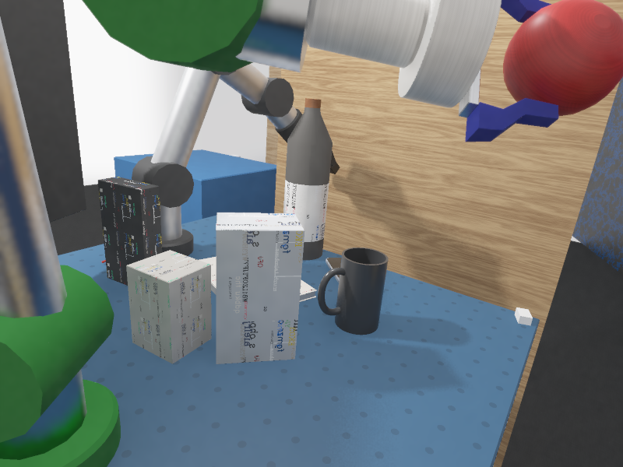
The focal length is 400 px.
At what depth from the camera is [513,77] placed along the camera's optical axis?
24.3 centimetres

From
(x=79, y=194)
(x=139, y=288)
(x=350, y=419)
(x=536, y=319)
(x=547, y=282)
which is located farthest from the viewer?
(x=547, y=282)

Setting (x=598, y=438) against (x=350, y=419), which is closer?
(x=350, y=419)

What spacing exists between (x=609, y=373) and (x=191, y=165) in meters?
2.364

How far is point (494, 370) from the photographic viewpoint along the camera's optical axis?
1.716 feet

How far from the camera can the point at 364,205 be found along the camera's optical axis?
1084 mm

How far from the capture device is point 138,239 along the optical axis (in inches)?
24.35

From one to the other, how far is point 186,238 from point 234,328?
0.358 meters

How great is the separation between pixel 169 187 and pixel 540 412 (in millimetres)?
1889

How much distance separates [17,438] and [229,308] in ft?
0.716

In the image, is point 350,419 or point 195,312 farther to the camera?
point 195,312

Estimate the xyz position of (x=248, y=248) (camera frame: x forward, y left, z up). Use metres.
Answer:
(0.450, 0.071, -0.017)

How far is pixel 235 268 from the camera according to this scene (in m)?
0.454

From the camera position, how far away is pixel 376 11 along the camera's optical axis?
0.735ft

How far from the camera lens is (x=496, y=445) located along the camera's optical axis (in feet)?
1.337

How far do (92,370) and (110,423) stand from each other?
0.445ft

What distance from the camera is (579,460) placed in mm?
1571

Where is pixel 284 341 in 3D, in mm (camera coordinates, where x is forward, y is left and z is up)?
(501, 33, -134)

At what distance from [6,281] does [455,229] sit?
0.879 meters

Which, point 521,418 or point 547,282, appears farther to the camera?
point 521,418

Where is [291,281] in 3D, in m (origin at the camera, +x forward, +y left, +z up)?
(0.474, 0.023, -0.056)

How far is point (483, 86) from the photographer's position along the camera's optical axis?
0.856m

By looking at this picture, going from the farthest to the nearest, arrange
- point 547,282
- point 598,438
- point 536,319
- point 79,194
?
point 598,438 → point 547,282 → point 79,194 → point 536,319
